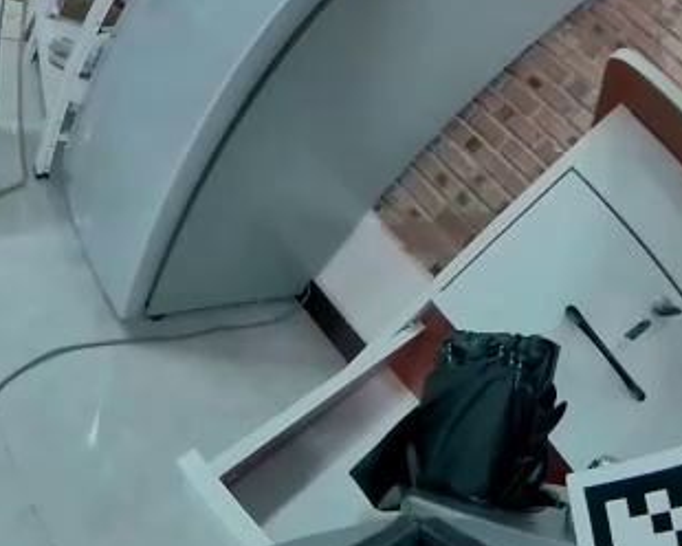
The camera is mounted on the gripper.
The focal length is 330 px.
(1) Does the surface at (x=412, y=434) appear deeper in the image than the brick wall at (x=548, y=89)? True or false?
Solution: False
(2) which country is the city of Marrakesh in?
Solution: Morocco
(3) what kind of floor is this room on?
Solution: It's a pale, shiny floor that looks tiled.
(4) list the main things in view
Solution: There's a large grey appliance-like unit, a cabinet, an open drawer, a dark plastic bag or sheet, a cable, a brick-pattern wall and part of a printed marker.
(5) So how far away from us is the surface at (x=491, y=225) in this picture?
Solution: 0.306 metres
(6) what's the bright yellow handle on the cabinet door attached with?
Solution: The handle is black, not yellow.
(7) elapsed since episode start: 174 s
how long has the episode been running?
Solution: It has been running for 174 seconds.
